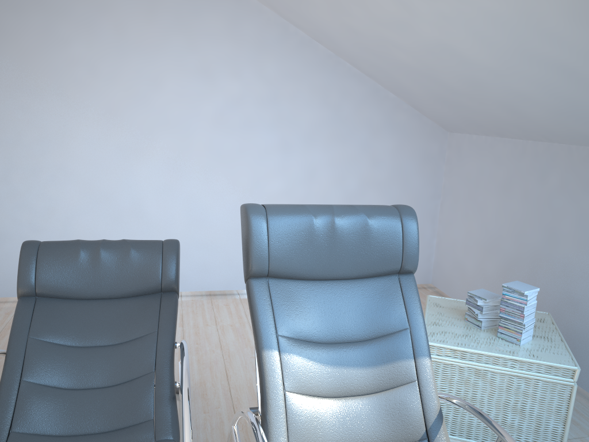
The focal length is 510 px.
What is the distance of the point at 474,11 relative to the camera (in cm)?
230

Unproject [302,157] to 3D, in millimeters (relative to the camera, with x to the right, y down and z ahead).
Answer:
(67, -545, 4411)

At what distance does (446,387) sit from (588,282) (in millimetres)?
1218

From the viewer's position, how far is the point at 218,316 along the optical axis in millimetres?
4051

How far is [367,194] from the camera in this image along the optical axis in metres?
4.63

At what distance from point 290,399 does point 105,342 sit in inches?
37.1

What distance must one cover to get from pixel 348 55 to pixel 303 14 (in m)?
0.55

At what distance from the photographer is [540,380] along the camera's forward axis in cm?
248

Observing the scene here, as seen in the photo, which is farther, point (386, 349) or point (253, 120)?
point (253, 120)

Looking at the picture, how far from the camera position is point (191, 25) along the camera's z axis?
3976 millimetres

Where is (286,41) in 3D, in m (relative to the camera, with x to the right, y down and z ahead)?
(-0.07, -1.47, 4.17)

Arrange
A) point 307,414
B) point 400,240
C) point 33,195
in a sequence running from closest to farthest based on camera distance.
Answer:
1. point 307,414
2. point 400,240
3. point 33,195

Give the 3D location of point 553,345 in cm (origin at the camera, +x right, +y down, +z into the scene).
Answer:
(134, 64, 265)

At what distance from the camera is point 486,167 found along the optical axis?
13.5 ft

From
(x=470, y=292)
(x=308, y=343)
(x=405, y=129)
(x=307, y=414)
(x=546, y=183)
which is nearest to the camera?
(x=307, y=414)

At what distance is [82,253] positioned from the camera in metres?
2.44

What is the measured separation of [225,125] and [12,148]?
1618 millimetres

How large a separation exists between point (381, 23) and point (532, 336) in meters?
1.98

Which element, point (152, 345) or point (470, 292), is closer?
point (152, 345)

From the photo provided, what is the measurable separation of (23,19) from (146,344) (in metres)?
2.81

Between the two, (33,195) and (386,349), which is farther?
(33,195)

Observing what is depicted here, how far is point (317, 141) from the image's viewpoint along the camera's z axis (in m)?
4.41

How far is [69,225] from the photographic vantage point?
4094 mm
